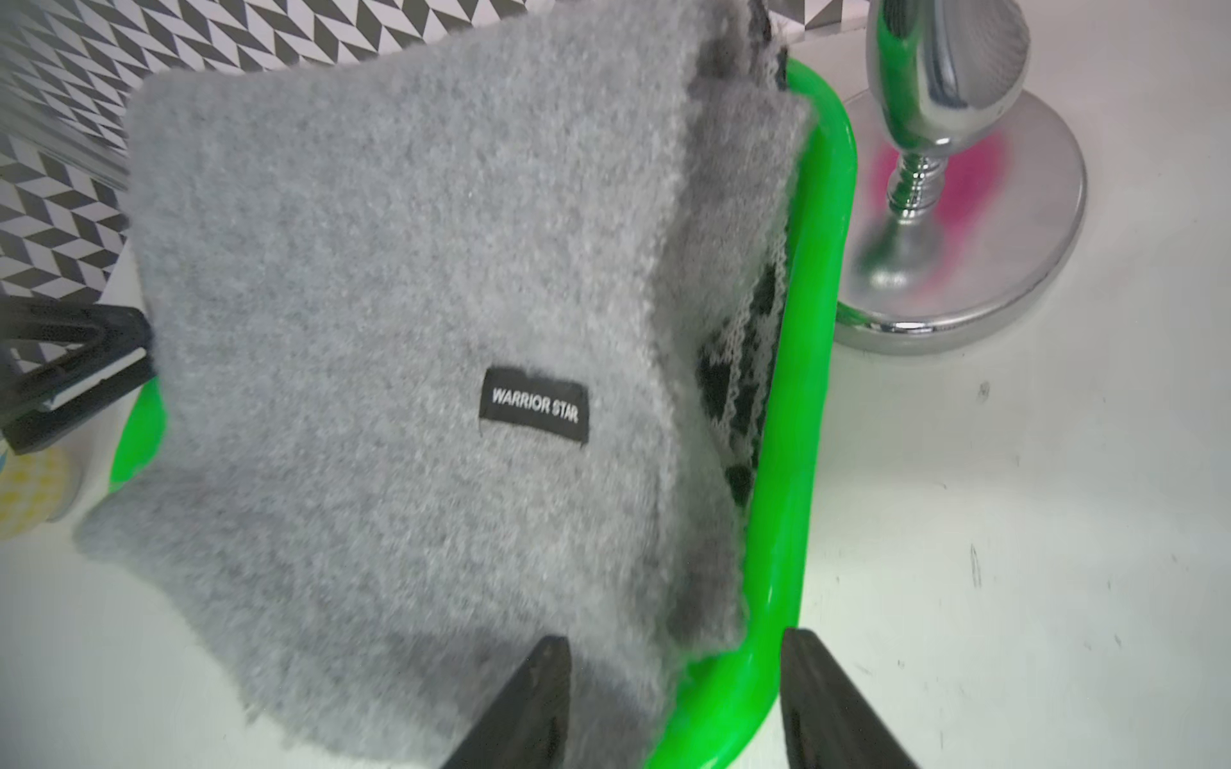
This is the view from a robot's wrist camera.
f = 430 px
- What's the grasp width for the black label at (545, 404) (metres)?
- Just about 0.016m.
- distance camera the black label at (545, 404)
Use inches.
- The black label at (545, 404) sits about 5.6in away.
